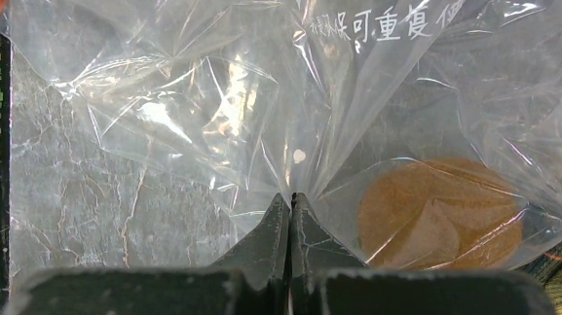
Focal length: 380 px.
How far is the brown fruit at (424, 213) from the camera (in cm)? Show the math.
Physical span ≈ 7.5 cm
Edges: (358, 215), (520, 212)
Span in the image = sqrt((520 - 358)^2 + (215 - 212)^2) = 162 px
Depth = focal length * physical span / span in the image = 380 * 7.5 / 162 = 17.6 cm
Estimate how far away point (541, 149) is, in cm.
18.2
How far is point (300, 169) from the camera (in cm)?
18.7
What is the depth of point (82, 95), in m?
0.189
